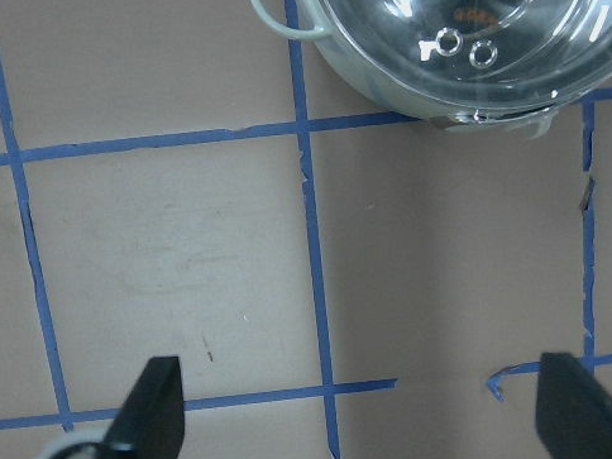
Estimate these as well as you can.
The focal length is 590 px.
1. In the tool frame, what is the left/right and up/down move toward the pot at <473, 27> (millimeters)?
Right 98 millimeters / up 125 millimeters
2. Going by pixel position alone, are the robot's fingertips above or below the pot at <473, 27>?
Below
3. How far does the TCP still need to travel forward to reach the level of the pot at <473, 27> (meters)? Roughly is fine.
0.31 meters
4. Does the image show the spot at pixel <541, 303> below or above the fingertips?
Above
